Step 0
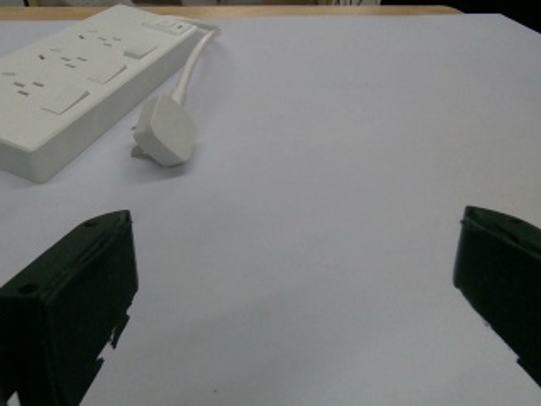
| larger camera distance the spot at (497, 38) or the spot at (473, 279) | the spot at (497, 38) |
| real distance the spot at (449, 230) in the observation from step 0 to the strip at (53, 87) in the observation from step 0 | 27.6 cm |
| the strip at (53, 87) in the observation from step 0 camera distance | 23.5 cm |
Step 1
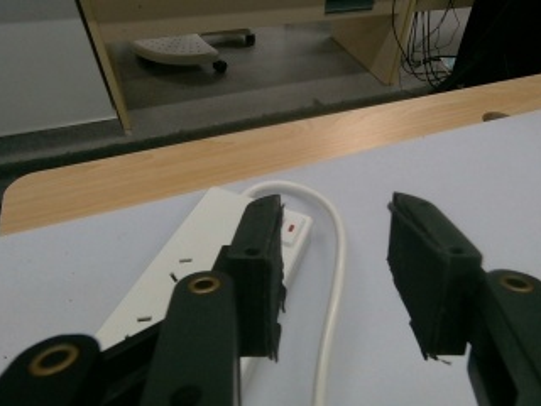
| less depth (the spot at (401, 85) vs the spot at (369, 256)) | the spot at (369, 256) |
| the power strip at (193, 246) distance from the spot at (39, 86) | 128.3 cm |
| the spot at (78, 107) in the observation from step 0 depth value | 22.5 cm |
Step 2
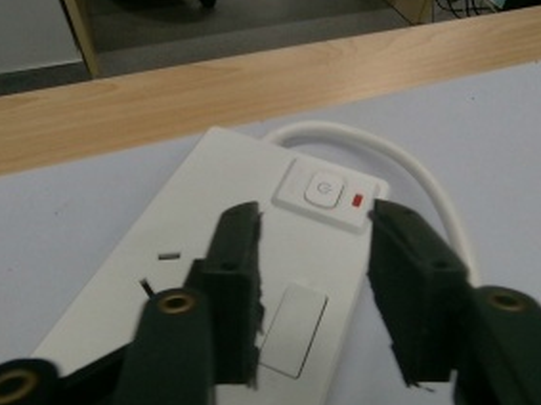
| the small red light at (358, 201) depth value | 16.5 cm |
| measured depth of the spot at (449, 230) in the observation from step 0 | 24.3 cm |
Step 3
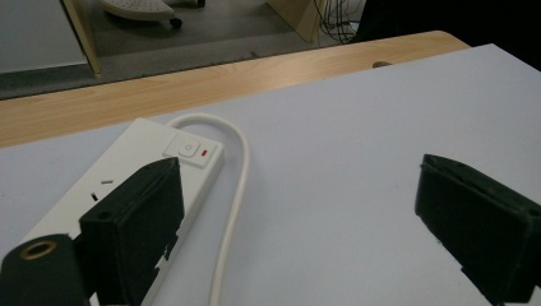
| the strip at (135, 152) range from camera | 22.7 cm |
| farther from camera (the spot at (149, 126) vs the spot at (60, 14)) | the spot at (60, 14) |
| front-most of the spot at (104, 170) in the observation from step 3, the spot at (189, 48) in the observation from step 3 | the spot at (104, 170) in the observation from step 3 |
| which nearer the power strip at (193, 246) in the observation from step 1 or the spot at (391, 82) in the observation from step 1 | the power strip at (193, 246) in the observation from step 1 |
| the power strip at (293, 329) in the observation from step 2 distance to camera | 13.1 cm |
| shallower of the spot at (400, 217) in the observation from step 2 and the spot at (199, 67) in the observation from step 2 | the spot at (400, 217) in the observation from step 2 |
